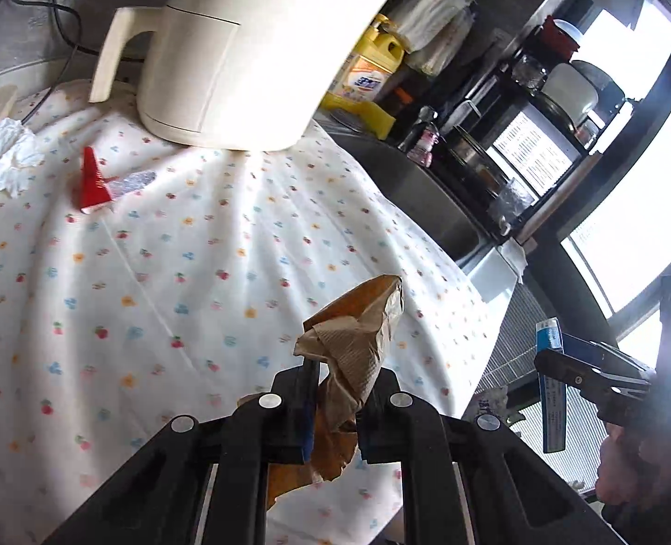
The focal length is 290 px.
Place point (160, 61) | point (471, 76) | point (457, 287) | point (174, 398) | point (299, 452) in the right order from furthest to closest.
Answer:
1. point (471, 76)
2. point (457, 287)
3. point (160, 61)
4. point (174, 398)
5. point (299, 452)

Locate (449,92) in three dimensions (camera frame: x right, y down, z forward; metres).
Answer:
(0.297, -0.469, 0.594)

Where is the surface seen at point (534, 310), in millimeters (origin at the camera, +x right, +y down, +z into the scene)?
(648, 121, 761)

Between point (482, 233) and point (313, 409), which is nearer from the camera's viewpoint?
point (313, 409)

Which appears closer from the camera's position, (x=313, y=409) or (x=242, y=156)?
(x=313, y=409)

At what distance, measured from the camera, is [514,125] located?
26.75 inches

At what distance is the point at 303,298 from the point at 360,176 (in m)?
0.214

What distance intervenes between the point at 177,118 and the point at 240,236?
13.6 cm

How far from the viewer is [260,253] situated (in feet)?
0.695

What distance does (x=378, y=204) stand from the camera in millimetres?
328

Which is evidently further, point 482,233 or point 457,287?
point 482,233

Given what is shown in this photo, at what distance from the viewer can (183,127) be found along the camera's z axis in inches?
8.46

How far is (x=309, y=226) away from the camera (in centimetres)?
26.5

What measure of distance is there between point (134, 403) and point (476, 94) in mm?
895

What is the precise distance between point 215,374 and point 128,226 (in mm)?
122

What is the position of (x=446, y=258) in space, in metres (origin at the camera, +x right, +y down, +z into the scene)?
(0.145, -0.019, 0.354)

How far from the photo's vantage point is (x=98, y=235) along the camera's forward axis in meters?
0.144

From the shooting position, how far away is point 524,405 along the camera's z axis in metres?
0.815

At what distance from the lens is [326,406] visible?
8.2cm

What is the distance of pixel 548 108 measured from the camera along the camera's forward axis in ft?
1.477

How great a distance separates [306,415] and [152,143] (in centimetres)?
28.0

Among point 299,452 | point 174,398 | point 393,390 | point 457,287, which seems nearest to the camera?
point 299,452

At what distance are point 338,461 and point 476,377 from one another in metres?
0.229
